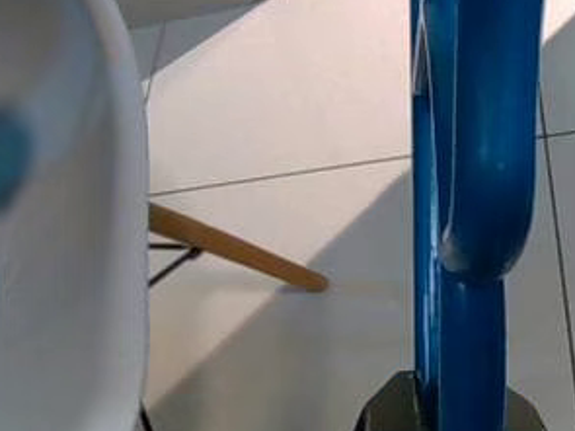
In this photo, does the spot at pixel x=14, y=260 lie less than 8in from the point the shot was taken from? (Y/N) N
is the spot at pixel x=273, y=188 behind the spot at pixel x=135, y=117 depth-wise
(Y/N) Y
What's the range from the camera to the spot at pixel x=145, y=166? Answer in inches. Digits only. 19.7
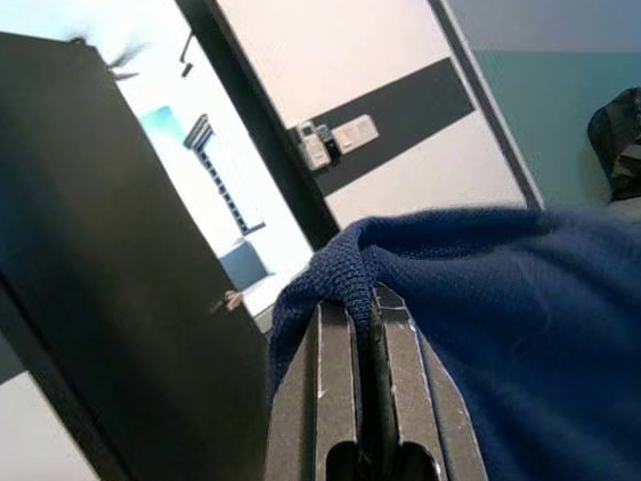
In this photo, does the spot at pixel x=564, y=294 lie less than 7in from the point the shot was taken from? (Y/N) Y
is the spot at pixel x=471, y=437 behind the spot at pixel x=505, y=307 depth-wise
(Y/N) N
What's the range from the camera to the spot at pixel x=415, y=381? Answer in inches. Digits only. 2.9
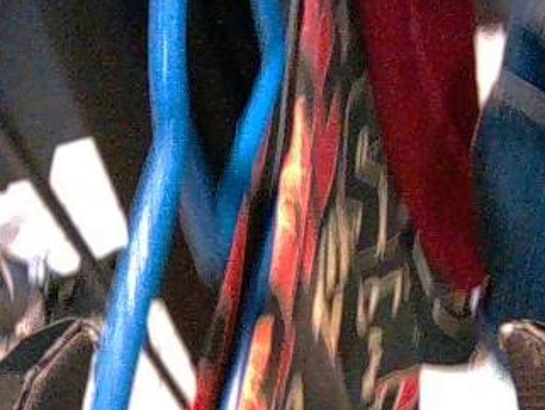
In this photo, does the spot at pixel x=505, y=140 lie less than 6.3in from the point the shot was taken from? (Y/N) N
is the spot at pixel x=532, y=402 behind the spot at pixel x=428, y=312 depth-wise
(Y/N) N
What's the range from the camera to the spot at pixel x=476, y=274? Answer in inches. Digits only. 14.6
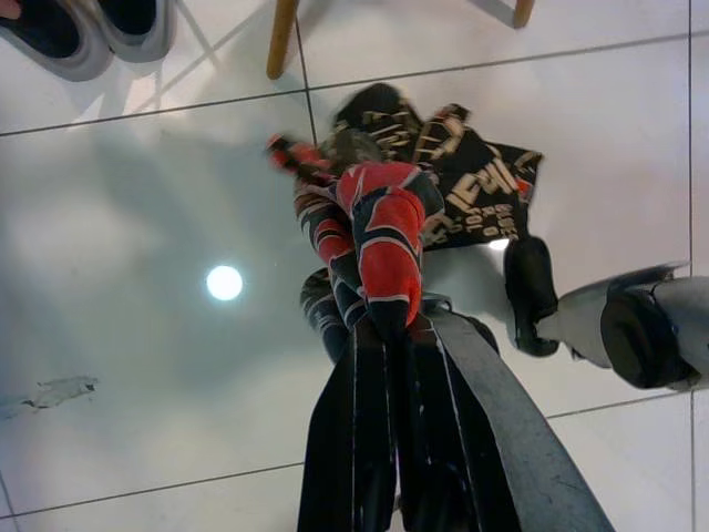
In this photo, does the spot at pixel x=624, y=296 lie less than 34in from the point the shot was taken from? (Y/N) Y
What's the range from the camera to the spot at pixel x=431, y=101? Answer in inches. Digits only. 25.7
